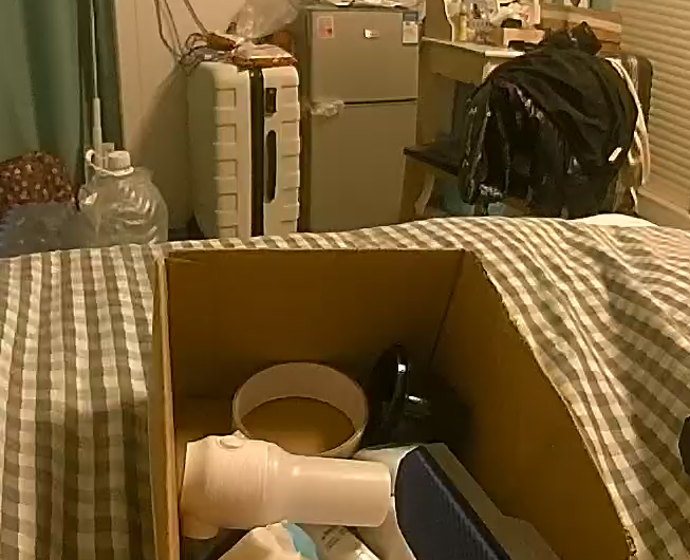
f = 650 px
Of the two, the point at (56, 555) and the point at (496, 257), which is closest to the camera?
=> The point at (56, 555) is closer to the camera.
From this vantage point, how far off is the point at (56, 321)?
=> Approximately 44.0 centimeters.
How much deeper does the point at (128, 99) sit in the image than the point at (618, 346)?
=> My estimate is 159.1 centimeters.
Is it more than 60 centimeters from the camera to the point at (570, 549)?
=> no
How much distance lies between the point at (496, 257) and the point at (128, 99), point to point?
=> About 184.0 centimeters apart.
